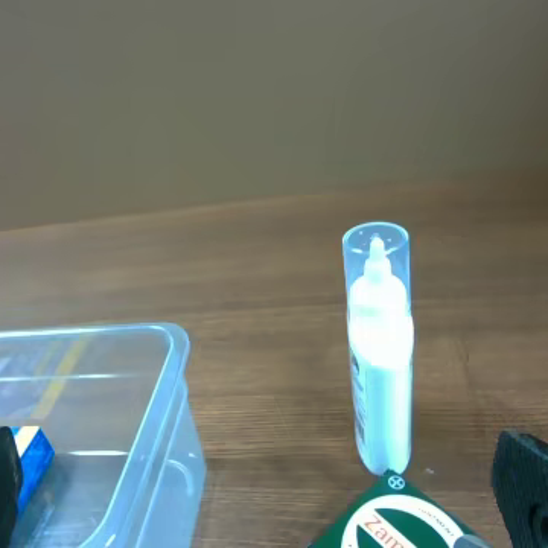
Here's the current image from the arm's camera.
Would shifting the gripper to the right, as the camera sees it, shrink its sideways misalignment with the bottle near (376, 241)? -> yes
Suppose you stand behind the camera facing the same way. Which shoulder, right or left, is the bottle near (376, 241) farther from? -> left
